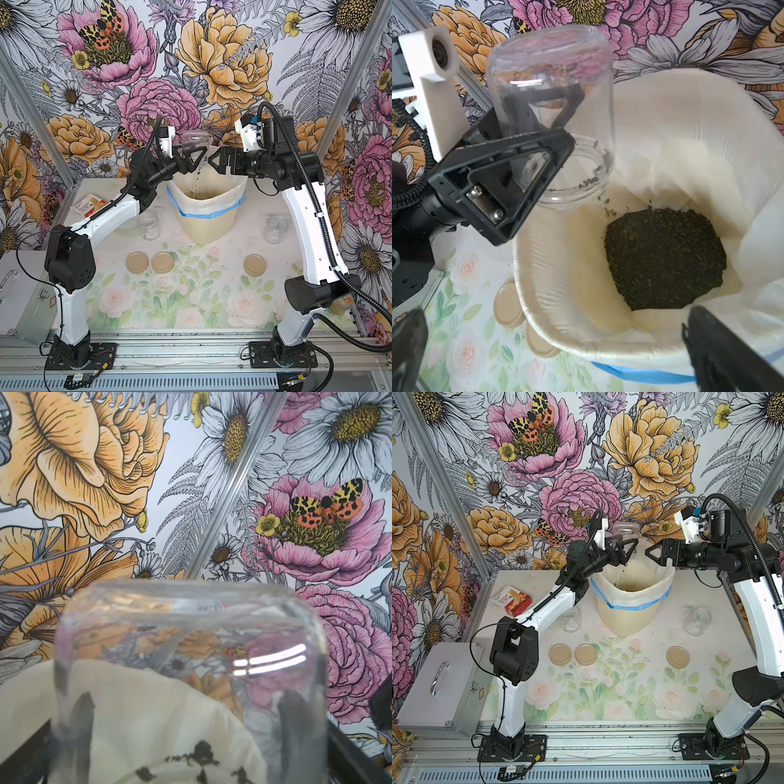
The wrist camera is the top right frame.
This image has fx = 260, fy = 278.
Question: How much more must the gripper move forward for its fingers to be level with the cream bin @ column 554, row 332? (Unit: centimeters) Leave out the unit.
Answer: 7.8

